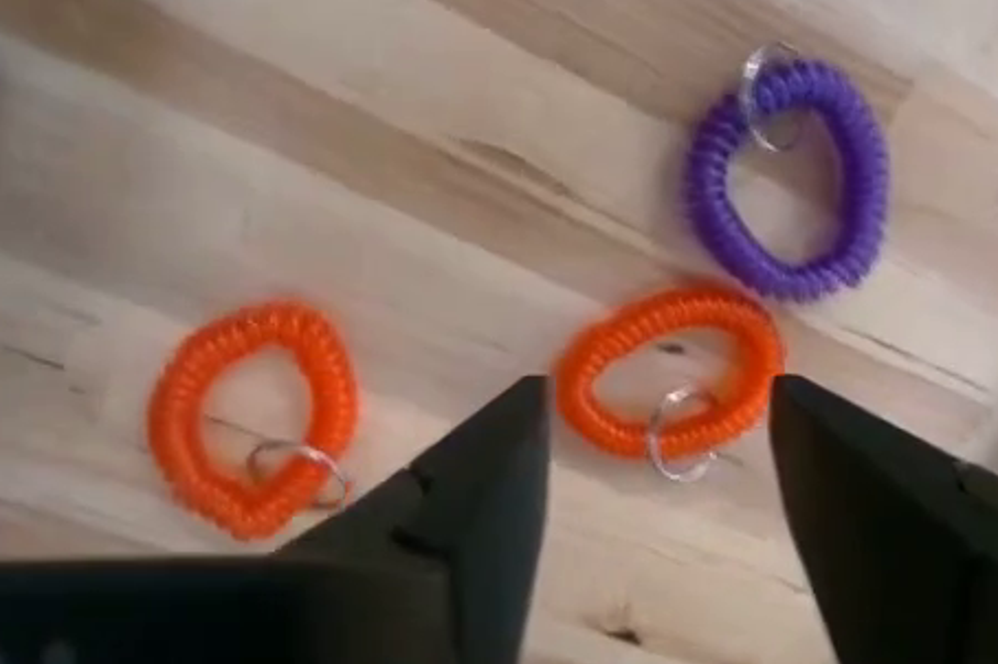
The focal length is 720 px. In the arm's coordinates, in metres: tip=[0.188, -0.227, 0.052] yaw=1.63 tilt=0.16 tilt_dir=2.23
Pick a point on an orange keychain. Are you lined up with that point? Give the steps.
Orange keychain: pixel (671, 372)
Going straight down, the gripper lands at: (608, 286)
Offset right in the picture: about 0.017 m
Offset up in the picture: about -0.024 m
Picture right, in the arm's axes = (cos(yaw), sin(yaw)) = (cos(1.63), sin(1.63)) = (-0.059, 0.998)
Picture up, in the arm's axes = (-sin(yaw), cos(yaw)) = (-0.998, -0.059)
Move = offset right * picture right + offset up * picture up = 0.017 * (-0.059, 0.998) + (-0.024) * (-0.998, -0.059) = (0.023, 0.018) m
Goal = tip + move = (0.188, -0.227) + (0.023, 0.018) = (0.211, -0.209) m
Distance to move = sqrt(0.023^2 + 0.018^2) = 0.029 m
Lined up (within 0.02 m)? 0.029 >= 0.02, so no
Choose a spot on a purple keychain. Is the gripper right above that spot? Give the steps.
Purple keychain: pixel (788, 181)
Going straight down, the gripper lands at: (608, 286)
Offset right in the picture: about 0.044 m
Offset up in the picture: about 0.023 m
Picture right, in the arm's axes = (cos(yaw), sin(yaw)) = (cos(1.63), sin(1.63)) = (-0.059, 0.998)
Picture up, in the arm's axes = (-sin(yaw), cos(yaw)) = (-0.998, -0.059)
Move = offset right * picture right + offset up * picture up = 0.044 * (-0.059, 0.998) + 0.023 * (-0.998, -0.059) = (-0.026, 0.043) m
Goal = tip + move = (0.188, -0.227) + (-0.026, 0.043) = (0.162, -0.184) m
Distance to move = sqrt((-0.026)^2 + 0.043^2) = 0.050 m
Lined up (within 0.02 m)? 0.050 >= 0.02, so no
